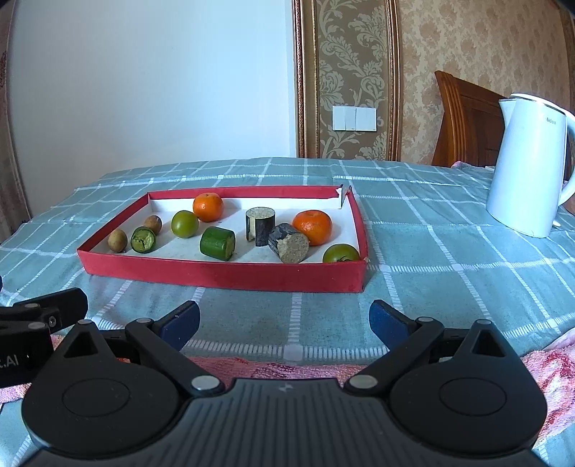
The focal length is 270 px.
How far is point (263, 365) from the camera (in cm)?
15.3
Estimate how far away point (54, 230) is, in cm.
36.9
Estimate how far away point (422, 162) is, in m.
1.045
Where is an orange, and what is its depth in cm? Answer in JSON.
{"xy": [207, 207], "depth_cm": 34.5}
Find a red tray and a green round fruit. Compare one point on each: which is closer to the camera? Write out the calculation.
Red tray: at (223, 275), depth ≈ 22.6 cm
Green round fruit: at (184, 223), depth ≈ 30.9 cm
Depths: 22.6 < 30.9
Closer: red tray
